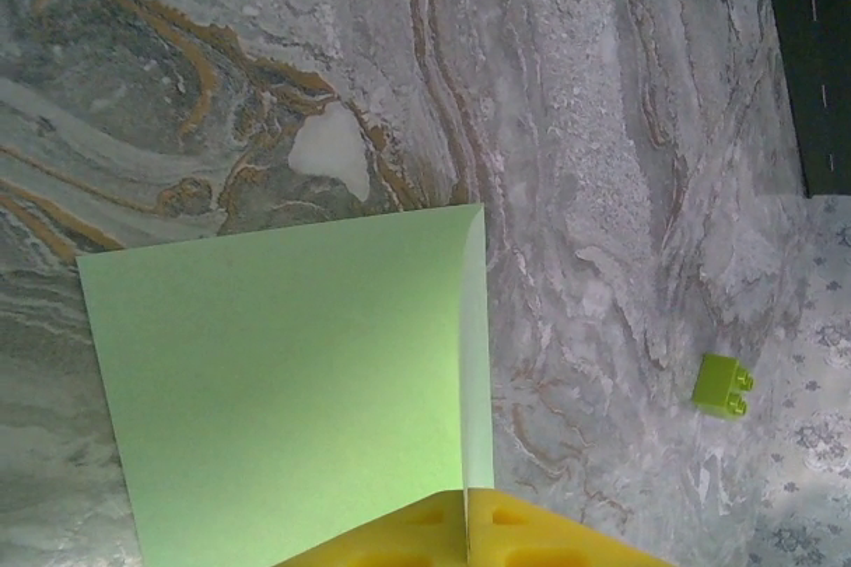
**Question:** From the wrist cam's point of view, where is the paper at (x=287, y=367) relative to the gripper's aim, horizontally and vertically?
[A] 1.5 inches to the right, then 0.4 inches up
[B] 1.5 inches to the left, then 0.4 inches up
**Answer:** B

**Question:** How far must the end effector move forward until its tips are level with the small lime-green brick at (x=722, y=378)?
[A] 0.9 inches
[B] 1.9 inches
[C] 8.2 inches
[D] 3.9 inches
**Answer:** C

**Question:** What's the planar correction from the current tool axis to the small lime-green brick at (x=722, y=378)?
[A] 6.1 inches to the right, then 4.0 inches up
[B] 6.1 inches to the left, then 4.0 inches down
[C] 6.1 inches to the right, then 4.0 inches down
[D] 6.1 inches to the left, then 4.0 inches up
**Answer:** C

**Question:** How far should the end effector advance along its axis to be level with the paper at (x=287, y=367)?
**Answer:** 1.2 inches

